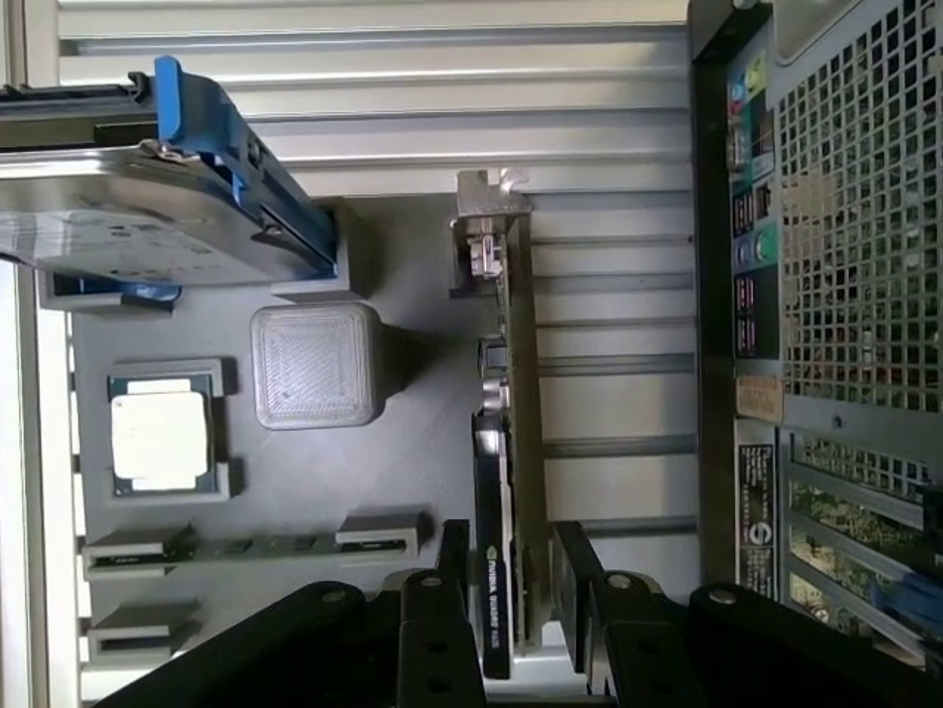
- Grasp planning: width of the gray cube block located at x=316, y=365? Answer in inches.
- 1.2 in
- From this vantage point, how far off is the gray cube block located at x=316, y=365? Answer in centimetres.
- 13.5 cm
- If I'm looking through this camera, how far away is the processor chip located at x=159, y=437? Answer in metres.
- 0.256 m
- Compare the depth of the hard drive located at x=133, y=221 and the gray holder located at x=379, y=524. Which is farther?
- the gray holder
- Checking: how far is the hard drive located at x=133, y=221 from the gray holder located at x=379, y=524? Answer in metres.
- 0.157 m
